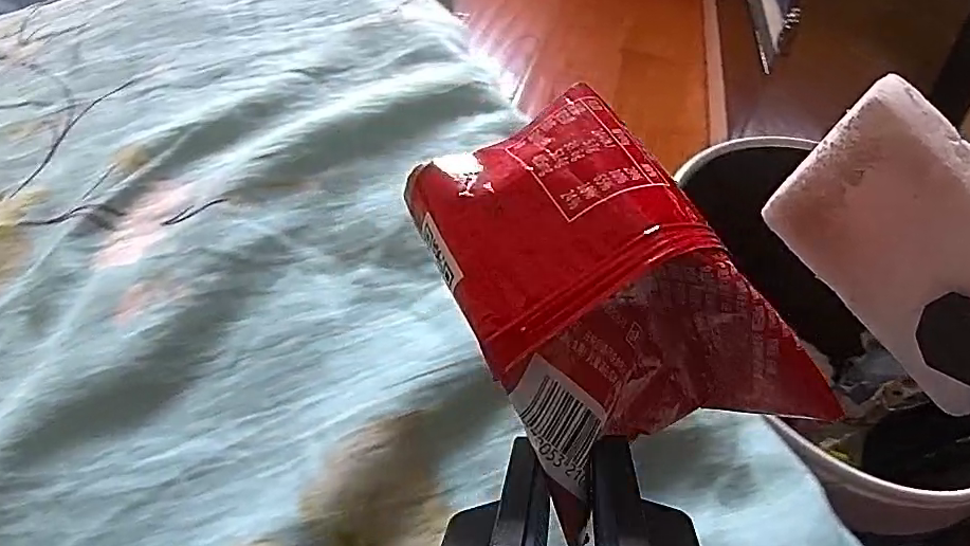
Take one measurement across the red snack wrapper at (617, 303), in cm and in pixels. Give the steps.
True size ~ 6.0 cm
Opposite edges: (526, 125), (678, 420)
Size in pixels = sqrt((678 - 526)**2 + (420 - 125)**2) = 332 px
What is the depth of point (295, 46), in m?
0.269
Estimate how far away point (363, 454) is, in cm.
14.6
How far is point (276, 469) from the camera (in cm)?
14.5
